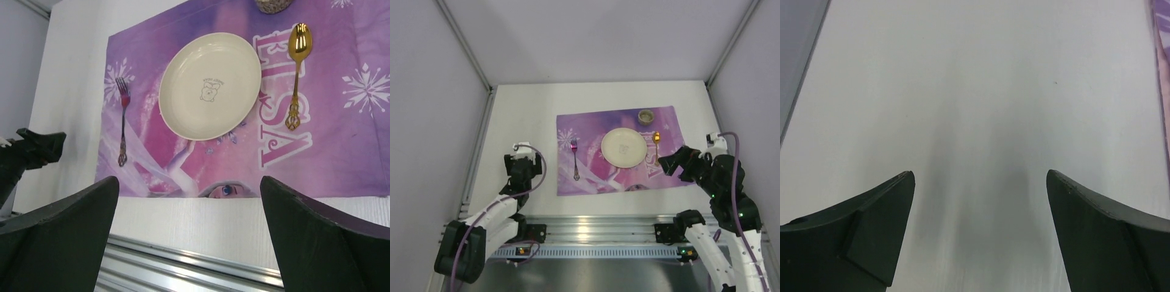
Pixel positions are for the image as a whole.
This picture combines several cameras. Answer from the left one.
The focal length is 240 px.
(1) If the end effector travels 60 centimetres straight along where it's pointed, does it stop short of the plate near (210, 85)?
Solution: No
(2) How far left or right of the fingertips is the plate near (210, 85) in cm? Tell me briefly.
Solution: About 3.3 centimetres right, I think.
